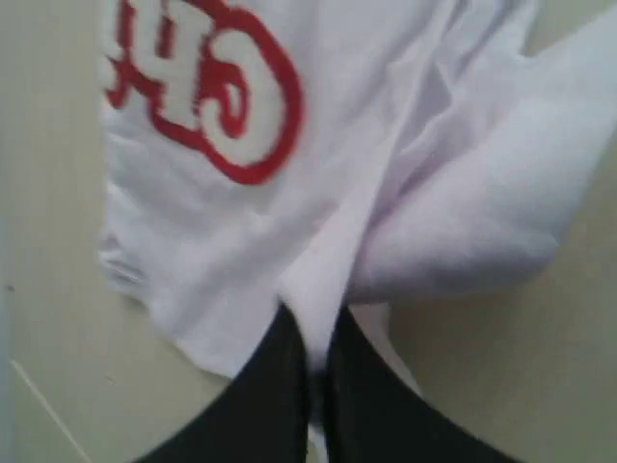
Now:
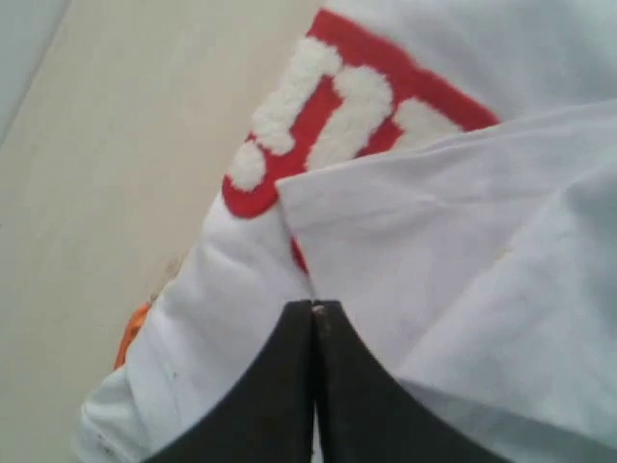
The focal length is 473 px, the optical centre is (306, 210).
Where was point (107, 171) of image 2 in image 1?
[60, 97]
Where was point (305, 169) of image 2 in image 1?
[135, 66]
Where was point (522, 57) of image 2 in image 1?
out of view
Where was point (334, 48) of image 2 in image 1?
out of view
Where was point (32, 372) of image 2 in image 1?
[68, 246]
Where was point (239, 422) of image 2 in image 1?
on the gripper
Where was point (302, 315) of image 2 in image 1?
on the gripper
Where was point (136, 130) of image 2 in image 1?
[66, 61]
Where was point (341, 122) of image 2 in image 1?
[142, 28]
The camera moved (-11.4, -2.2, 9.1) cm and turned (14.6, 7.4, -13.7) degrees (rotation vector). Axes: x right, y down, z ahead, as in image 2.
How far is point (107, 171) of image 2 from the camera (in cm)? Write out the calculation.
Match in image 1: (60, 97)
Lens distortion: small
With the camera's turn undone = (60, 97) rotated by (-14.6, -7.4, 13.7) degrees = (12, 151)
Shift in x = 12 - 107 = -95 px
Pixels from centre = 12 - 306 = -294 px
Depth = (focal length · move right - pixels from centre · move ahead) / shift = (473 · (-11.4) - (-294) · 9.1) / (-95) = (-5392.2 - (-2675.4)) / (-95) = -2716.8 / (-95) = 28.6 cm
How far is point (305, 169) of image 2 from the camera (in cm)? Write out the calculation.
Match in image 1: (135, 66)
Lens distortion: small
With the camera's turn undone = (135, 66) rotated by (-14.6, -7.4, 13.7) degrees = (100, 143)
Shift in x = 100 - 305 = -205 px
Pixels from centre = 100 - 306 = -206 px
Depth = (focal length · move right - pixels from centre · move ahead) / shift = (473 · (-11.4) - (-206) · 9.1) / (-205) = (-5392.2 - (-1874.6)) / (-205) = -3517.6 / (-205) = 17.2 cm
